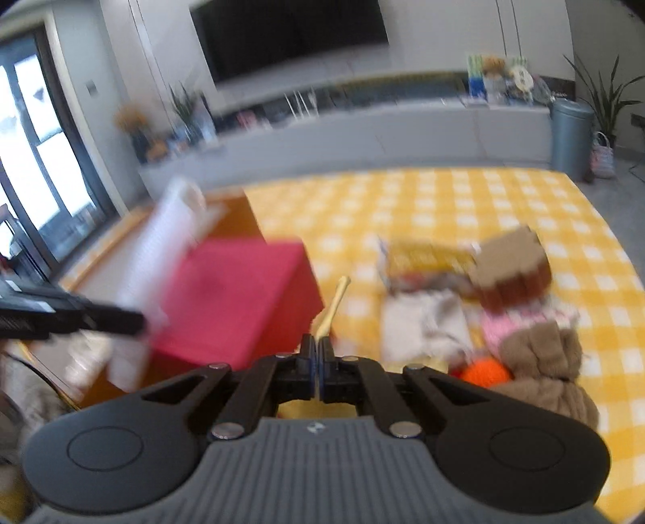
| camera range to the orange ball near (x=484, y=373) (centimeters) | 18.1 |
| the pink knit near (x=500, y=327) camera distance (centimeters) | 22.3 |
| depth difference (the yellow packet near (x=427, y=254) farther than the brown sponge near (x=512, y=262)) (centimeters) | 6.8 |
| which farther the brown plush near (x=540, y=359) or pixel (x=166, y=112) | pixel (x=166, y=112) |
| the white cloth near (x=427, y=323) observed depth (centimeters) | 24.8 |
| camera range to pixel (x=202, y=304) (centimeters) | 20.3 |
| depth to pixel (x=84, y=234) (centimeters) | 222.3 |
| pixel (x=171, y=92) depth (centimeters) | 190.9 |
